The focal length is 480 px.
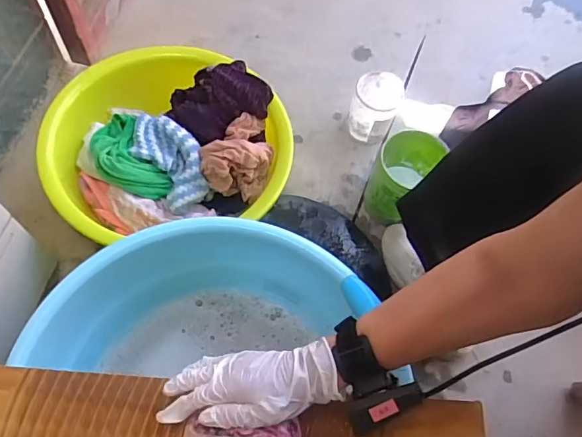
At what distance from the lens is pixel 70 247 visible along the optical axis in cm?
74.4

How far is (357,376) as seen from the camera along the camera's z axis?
0.432m

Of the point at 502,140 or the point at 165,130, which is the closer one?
the point at 502,140

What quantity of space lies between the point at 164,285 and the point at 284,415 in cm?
27.5

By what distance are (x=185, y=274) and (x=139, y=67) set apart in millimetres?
352

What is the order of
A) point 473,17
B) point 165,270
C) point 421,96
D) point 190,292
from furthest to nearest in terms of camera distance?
point 473,17
point 421,96
point 190,292
point 165,270

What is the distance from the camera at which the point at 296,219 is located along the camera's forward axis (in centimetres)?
80.0

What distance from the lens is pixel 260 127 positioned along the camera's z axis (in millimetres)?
760

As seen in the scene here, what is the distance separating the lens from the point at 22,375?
47.0 cm

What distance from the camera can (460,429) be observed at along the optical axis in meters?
0.486

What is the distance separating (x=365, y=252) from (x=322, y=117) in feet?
0.937

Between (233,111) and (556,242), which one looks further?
(233,111)

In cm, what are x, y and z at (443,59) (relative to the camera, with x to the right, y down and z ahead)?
(31.2, -32.4, 101.7)

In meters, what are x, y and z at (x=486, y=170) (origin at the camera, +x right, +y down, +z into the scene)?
(0.232, -0.056, 0.584)

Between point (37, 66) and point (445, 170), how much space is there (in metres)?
0.676

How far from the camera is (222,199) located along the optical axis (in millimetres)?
751

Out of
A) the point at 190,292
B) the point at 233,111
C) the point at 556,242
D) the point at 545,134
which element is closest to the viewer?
the point at 556,242

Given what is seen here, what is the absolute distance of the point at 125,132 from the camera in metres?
0.734

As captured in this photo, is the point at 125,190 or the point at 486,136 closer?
the point at 486,136

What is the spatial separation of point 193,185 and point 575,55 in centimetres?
88.5

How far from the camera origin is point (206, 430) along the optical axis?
428mm

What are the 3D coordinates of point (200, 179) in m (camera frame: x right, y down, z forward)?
(-0.133, -0.056, 0.703)

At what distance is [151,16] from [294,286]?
2.086 ft
